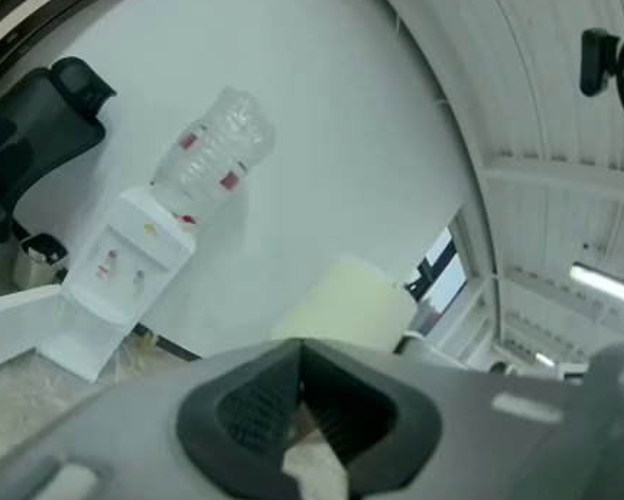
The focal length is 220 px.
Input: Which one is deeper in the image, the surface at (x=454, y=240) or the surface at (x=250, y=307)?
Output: the surface at (x=454, y=240)
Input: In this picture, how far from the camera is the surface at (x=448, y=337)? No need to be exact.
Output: 10 ft
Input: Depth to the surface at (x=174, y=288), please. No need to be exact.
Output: 3 ft
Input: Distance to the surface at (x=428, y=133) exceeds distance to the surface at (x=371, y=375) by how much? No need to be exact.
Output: 5 ft
